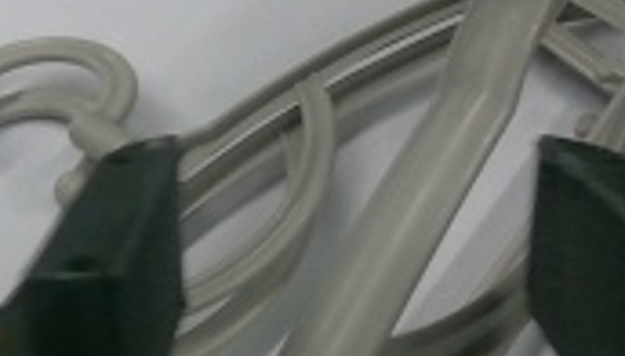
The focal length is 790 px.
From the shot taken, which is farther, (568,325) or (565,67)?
(565,67)

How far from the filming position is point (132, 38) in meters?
0.307

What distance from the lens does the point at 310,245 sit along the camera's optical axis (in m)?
0.239

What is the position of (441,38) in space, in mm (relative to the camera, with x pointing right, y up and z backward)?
(45, 49, -276)

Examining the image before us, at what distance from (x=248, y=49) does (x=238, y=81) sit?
0.020 metres

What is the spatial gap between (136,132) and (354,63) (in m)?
0.079

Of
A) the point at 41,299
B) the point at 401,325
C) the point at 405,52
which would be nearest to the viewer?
the point at 41,299

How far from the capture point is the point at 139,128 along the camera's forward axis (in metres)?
0.273

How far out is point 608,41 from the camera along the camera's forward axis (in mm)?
291

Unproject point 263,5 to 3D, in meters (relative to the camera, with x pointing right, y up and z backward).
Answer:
(-0.020, 0.071, -0.322)

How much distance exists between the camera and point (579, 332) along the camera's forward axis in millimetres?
92

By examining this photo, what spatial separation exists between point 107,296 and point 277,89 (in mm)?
184

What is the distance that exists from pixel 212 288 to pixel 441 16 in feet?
0.434

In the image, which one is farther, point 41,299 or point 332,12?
point 332,12

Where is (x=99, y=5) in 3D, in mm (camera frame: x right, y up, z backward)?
(-88, 72, -322)

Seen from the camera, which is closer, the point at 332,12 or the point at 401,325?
the point at 401,325

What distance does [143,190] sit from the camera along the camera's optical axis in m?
0.089

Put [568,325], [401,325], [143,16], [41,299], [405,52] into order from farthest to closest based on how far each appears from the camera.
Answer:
[143,16] → [405,52] → [401,325] → [568,325] → [41,299]

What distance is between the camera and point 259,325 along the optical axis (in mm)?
220

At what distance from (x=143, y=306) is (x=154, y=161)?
0.023 m

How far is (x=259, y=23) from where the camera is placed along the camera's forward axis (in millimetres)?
313

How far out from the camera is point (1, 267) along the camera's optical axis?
9.18 inches

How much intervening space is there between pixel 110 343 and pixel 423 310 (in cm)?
16.2
